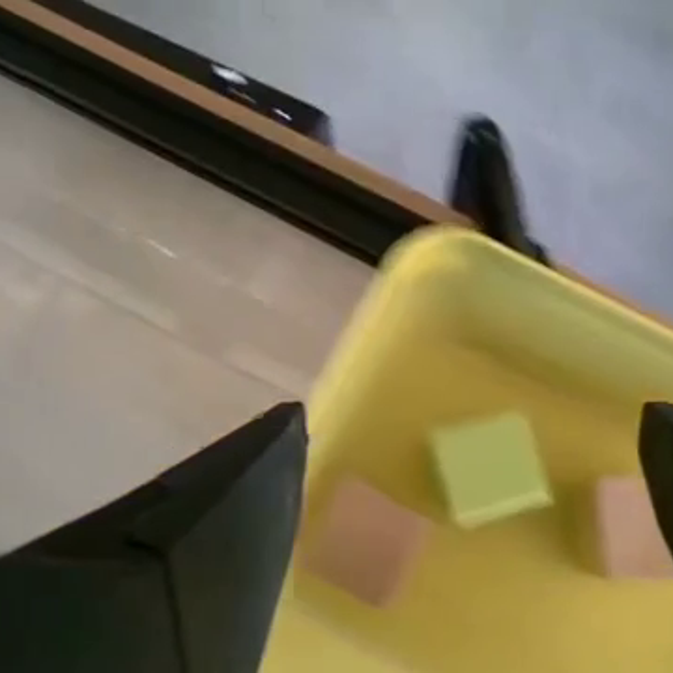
| the light green block at (485, 451) observed depth | 7.3 in |
| the light green block at (485, 451) width estimate | 1.2 in |
